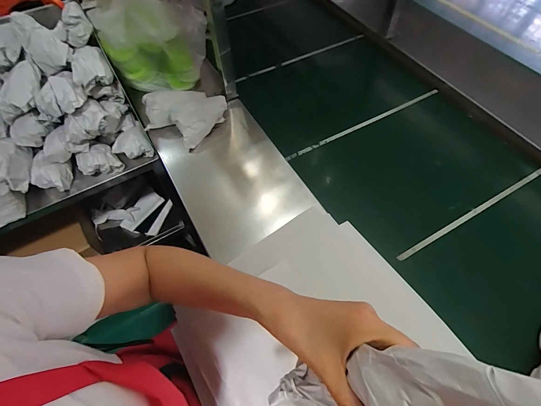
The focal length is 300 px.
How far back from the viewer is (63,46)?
2.117 ft

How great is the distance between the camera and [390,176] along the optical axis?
1039 millimetres

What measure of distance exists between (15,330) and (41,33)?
688 millimetres

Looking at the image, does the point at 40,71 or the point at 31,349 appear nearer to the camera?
the point at 31,349

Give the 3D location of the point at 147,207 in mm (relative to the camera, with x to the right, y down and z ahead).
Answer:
(-413, 16, 1005)

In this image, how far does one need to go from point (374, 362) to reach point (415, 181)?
3.026ft

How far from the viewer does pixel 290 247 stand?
18.36 inches

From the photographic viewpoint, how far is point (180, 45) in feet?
2.380

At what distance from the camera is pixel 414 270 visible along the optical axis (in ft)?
1.798

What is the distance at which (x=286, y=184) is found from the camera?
1.204 metres

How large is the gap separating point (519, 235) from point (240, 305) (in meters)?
0.583

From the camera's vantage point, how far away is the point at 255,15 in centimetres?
104.1

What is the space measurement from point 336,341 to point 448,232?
0.462 m

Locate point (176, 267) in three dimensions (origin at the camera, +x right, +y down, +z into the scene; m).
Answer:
(-0.115, 0.078, 0.364)

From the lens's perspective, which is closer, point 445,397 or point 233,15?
point 445,397

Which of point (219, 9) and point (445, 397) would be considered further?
point (219, 9)

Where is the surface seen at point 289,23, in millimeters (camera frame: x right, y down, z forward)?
(78, -720, 1196)

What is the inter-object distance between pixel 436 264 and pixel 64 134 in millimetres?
777

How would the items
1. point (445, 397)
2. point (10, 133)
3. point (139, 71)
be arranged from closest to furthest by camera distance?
1. point (445, 397)
2. point (10, 133)
3. point (139, 71)

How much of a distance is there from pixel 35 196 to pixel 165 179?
0.275 meters

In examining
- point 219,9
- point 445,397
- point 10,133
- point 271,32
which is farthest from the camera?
point 271,32

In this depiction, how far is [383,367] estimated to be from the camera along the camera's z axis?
0.205 m

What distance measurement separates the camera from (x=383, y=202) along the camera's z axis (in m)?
1.086
